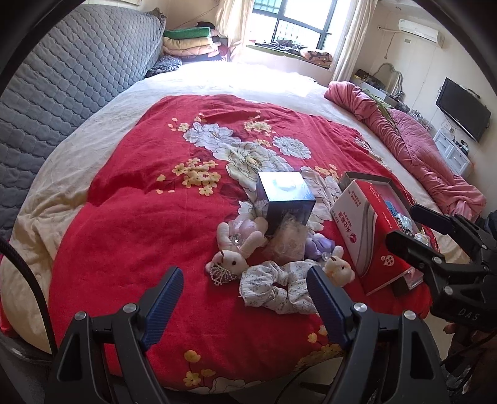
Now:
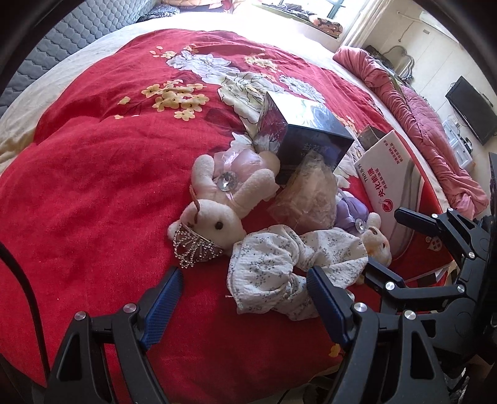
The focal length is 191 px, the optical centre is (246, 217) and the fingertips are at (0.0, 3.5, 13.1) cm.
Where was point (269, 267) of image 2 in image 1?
[259, 282]
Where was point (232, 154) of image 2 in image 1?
[239, 221]
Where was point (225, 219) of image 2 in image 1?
[237, 259]
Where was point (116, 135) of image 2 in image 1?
[164, 208]
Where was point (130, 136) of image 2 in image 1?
[173, 209]
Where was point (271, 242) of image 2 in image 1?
[261, 269]
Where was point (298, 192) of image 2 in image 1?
[278, 241]
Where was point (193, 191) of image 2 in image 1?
[218, 245]
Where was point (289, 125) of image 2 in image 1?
[270, 202]
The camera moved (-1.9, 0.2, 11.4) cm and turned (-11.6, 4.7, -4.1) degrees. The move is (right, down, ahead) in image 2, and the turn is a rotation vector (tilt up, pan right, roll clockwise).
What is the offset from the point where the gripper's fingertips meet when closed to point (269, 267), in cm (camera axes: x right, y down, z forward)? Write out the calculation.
In image 1: (259, 282)
Lens distortion: small
Without the rotation = (259, 282) rotated by (11.6, -4.7, 4.1) degrees = (240, 241)
Disparity in x = 240 − 269 = -29 px
Pixels from centre = 240 − 246 = -6 px
Depth = (focal length × move right − pixels from centre × move ahead) / disparity = (191 × (-1.9) − (-6) × 11.4) / (-29) = (-362.9 − (-68.4)) / (-29) = -294.5 / (-29) = 10.2 cm
Right of the camera = (x − centre x) × depth / focal length = (269 − 246) × 10.2 / 191 = 1.2 cm
Down from the camera = (y − centre y) × depth / focal length = (267 − 217) × 10.2 / 191 = 2.7 cm
From the fingertips = (right, down, depth) − fingertips = (1.2, 2.7, 10.2) − (0.0, 3.5, 13.1) = (1.2, -0.8, -2.9) cm
Between the fingers? maybe
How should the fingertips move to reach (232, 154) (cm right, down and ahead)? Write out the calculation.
In image 1: (239, 221)
Lens distortion: too large to triangulate
Depth ≈ 14.8 cm
Right of the camera ≈ -1.1 cm
Down from the camera ≈ -5.1 cm
From the fingertips = (right, down, depth) − fingertips = (-1.1, -5.1, 14.8) − (0.0, 3.5, 13.1) = (-1.1, -8.6, 1.7) cm
Between the fingers? no
